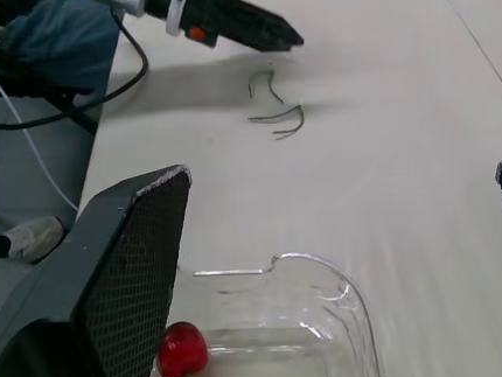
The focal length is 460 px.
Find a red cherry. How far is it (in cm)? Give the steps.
Location: (183, 355)
Opposite edges: (171, 326), (188, 373)
Size in pixels = √((188 − 171)² + (373 − 326)²) = 50 px
Actual size ≈ 2.8 cm
Depth = focal length × actual size ÷ size in pixels = 460 × 2.8 ÷ 50 = 25.8 cm
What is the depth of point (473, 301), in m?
0.303
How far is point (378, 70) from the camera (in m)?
0.464
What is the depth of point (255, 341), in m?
0.288
